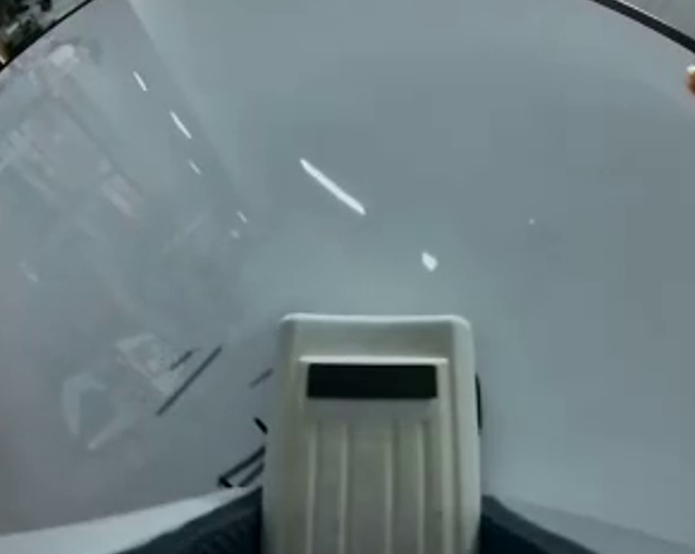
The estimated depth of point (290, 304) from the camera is 137 mm.
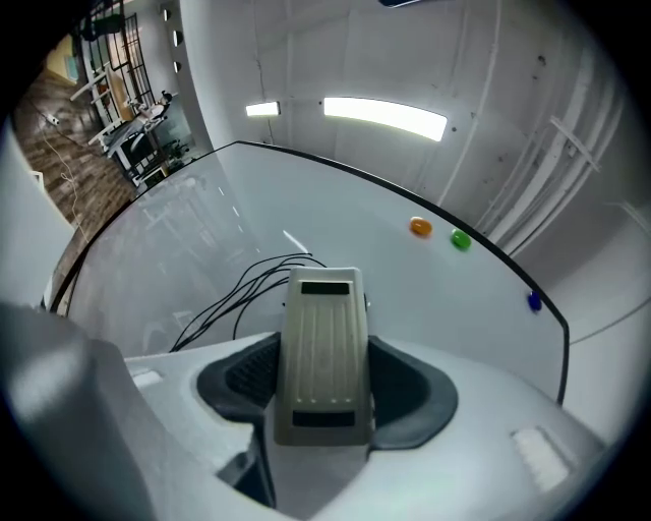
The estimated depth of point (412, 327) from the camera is 115 mm.
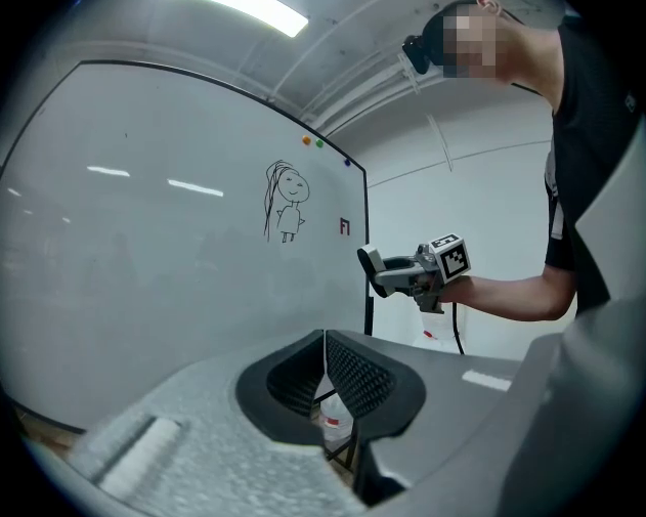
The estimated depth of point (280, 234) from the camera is 358 mm.
